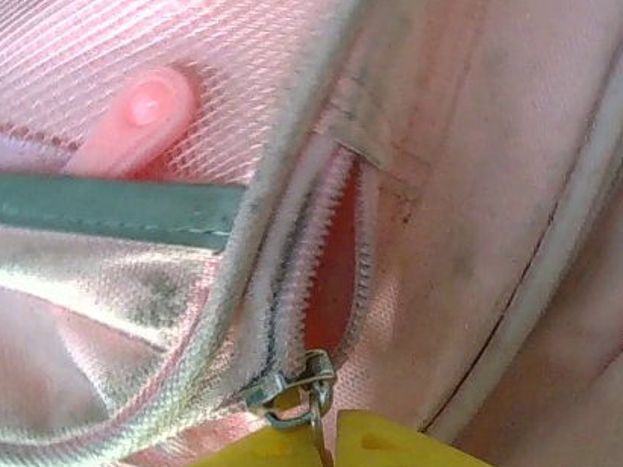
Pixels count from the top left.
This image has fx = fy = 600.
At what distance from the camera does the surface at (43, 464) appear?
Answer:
The depth is 10.0 cm.
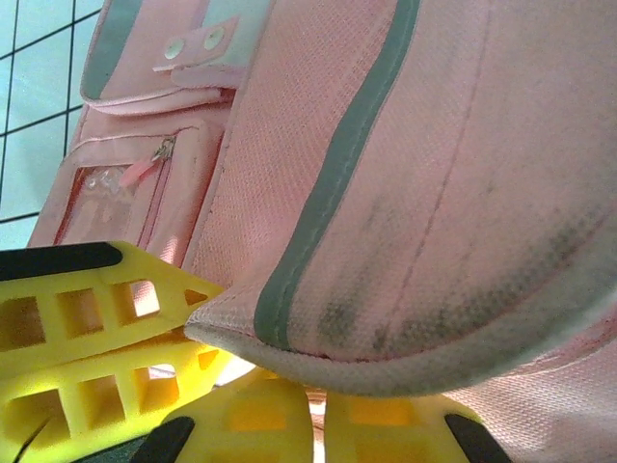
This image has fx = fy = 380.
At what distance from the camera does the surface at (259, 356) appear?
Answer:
The depth is 7.8 cm.
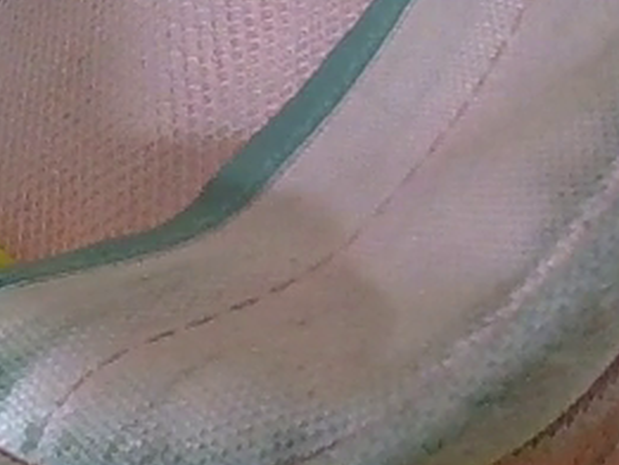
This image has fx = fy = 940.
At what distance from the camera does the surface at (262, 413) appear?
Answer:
The depth is 7.7 cm.
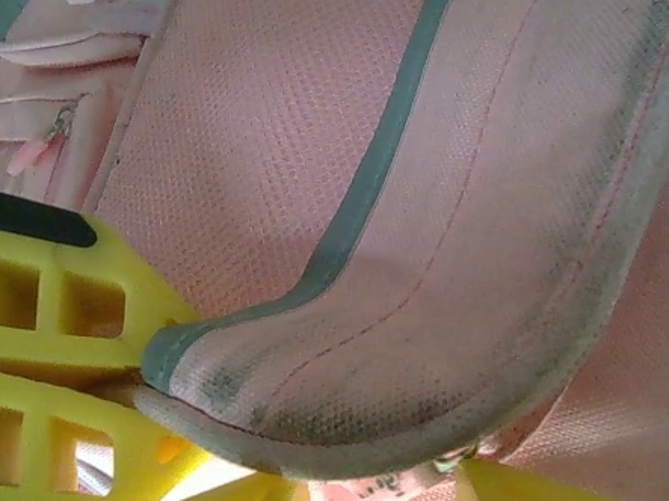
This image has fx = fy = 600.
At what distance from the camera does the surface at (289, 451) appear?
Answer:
The depth is 8.0 cm.
